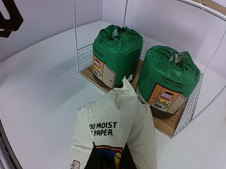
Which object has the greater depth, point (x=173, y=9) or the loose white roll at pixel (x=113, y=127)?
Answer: point (x=173, y=9)
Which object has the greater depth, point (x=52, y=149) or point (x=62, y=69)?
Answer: point (x=62, y=69)
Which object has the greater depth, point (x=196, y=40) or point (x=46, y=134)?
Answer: point (x=196, y=40)
